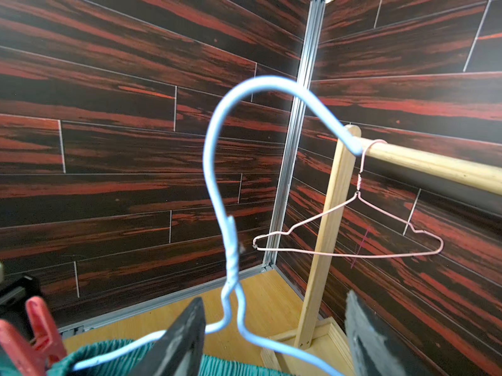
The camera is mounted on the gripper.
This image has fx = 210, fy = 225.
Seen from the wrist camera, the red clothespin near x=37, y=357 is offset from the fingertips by 0.17 m to the left.
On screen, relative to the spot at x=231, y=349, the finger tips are higher.
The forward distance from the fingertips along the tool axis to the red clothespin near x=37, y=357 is 0.02 m.
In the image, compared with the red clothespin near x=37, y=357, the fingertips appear higher.
